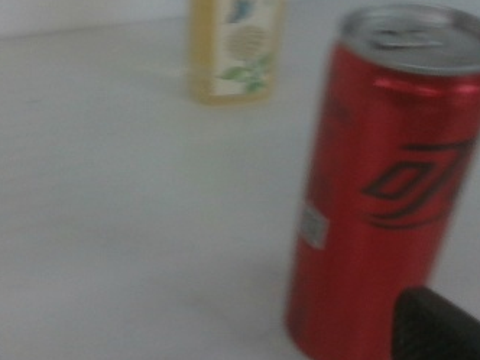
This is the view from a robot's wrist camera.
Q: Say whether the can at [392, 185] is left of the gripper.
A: No.
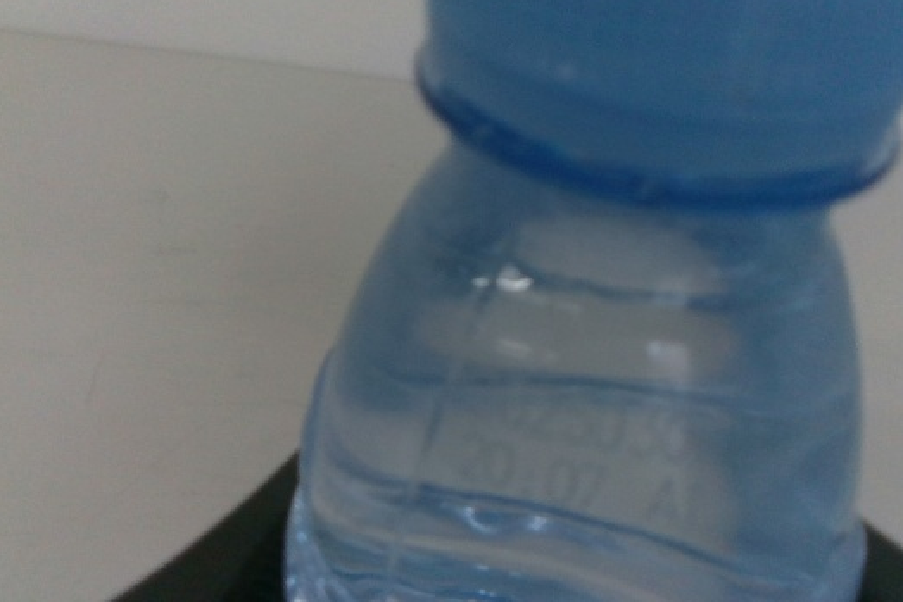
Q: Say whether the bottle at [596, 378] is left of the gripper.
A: No.
